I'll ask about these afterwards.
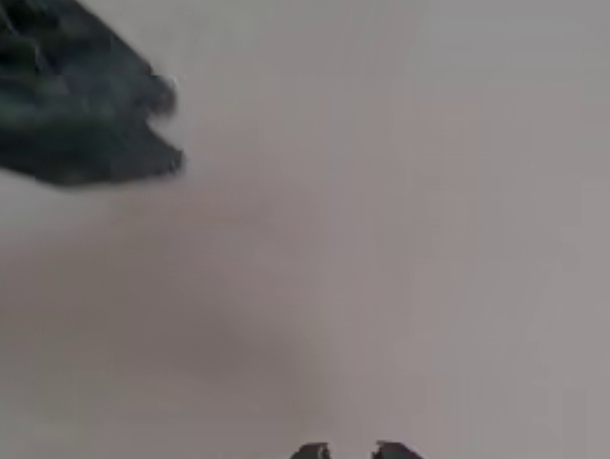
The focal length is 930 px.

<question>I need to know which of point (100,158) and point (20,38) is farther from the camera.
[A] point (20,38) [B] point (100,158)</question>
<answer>[B] point (100,158)</answer>
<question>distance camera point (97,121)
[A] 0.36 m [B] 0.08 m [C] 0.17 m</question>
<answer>[C] 0.17 m</answer>
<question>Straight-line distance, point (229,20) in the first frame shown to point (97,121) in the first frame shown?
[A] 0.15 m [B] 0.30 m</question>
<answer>[B] 0.30 m</answer>
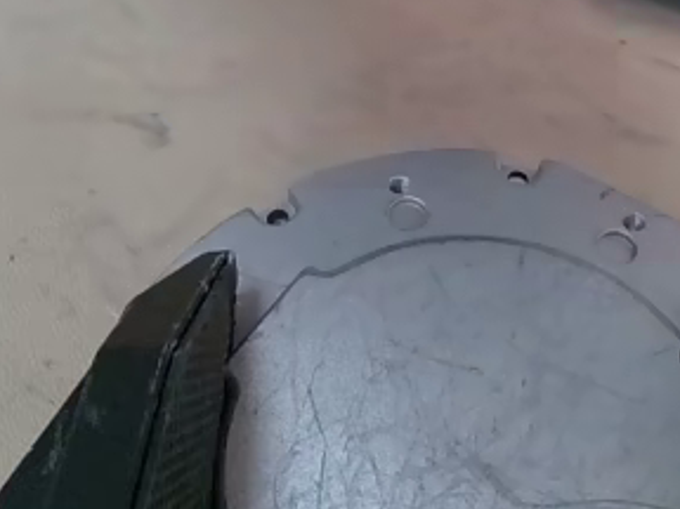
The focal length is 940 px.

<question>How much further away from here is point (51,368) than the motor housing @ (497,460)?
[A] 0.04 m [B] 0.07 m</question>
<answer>[A] 0.04 m</answer>
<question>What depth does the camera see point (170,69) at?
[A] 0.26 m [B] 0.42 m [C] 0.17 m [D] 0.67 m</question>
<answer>[C] 0.17 m</answer>
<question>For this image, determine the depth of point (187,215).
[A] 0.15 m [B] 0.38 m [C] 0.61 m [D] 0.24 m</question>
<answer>[A] 0.15 m</answer>
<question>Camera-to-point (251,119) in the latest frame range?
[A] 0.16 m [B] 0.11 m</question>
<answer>[A] 0.16 m</answer>
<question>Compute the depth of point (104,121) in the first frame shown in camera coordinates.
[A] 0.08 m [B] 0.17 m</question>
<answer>[B] 0.17 m</answer>
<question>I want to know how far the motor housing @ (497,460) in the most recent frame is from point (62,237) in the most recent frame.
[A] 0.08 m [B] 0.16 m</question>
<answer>[A] 0.08 m</answer>
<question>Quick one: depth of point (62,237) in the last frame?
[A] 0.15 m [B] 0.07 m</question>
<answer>[A] 0.15 m</answer>
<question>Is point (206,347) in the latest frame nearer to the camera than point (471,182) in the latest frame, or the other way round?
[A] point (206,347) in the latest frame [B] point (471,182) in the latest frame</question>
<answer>[A] point (206,347) in the latest frame</answer>
